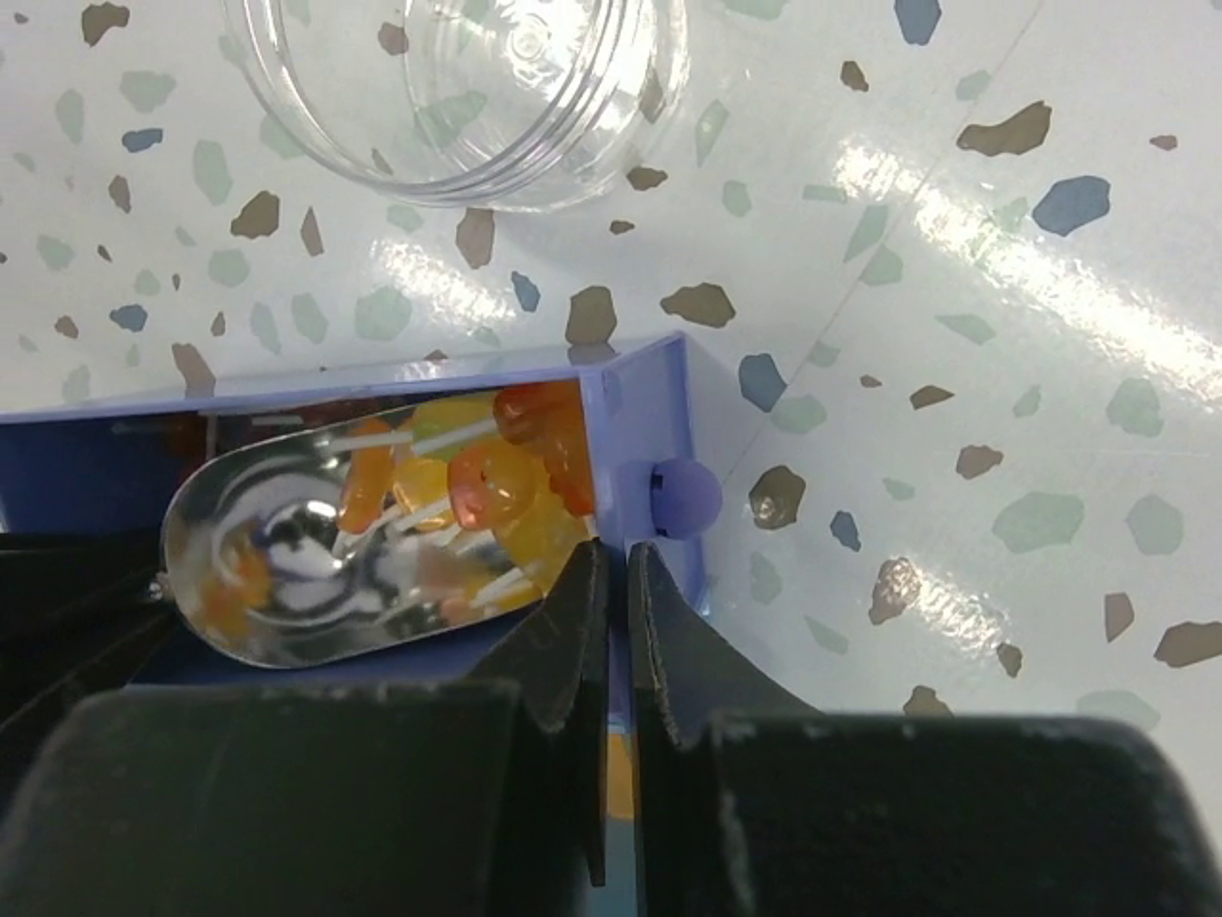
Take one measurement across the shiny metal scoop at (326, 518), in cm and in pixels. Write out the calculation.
Actual size ~ 5.8 cm
Endpoints: (304, 433), (361, 653)
Apparent size = sqrt((361 - 304)**2 + (653 - 433)**2) = 227 px
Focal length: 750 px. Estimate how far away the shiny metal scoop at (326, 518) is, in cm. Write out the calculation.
Depth = focal length * actual size / apparent size = 750 * 5.8 / 227 = 19.2 cm
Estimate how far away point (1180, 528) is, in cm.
18.2
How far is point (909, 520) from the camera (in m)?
0.200
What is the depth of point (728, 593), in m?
0.220
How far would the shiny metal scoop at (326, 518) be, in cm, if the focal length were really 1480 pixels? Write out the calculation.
Depth = focal length * actual size / apparent size = 1480 * 5.8 / 227 = 37.8 cm
